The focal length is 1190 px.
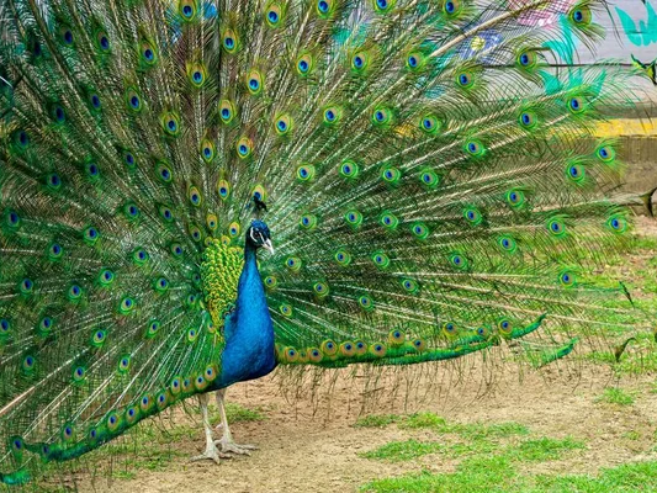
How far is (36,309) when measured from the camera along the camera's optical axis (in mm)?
4686

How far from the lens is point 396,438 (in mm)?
5291

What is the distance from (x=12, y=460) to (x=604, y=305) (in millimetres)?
2548

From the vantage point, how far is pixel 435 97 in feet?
16.7

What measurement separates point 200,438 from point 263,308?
3.24 ft

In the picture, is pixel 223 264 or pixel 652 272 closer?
pixel 223 264

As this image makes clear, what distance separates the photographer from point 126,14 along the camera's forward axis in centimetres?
484

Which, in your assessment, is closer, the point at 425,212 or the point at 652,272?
the point at 425,212

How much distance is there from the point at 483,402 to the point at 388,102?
153cm

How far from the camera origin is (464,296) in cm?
519

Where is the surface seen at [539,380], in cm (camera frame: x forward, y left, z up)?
(588, -104, -66)

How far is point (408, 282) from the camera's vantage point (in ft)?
16.9

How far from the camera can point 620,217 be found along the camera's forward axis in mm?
5080

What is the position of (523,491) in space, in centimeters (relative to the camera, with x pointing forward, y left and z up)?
(457, -75, -94)

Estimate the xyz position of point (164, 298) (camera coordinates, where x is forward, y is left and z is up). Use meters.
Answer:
(4.88, 0.67, -0.21)

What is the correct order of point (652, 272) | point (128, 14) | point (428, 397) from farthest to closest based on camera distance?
1. point (652, 272)
2. point (428, 397)
3. point (128, 14)

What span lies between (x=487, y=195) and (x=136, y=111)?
153 cm

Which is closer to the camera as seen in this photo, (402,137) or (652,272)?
(402,137)

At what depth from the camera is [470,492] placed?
460cm

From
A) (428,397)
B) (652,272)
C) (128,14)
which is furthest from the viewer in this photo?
(652,272)

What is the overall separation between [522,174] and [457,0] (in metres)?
0.78

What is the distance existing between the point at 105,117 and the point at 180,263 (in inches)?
26.4

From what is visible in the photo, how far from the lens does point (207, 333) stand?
4896 mm
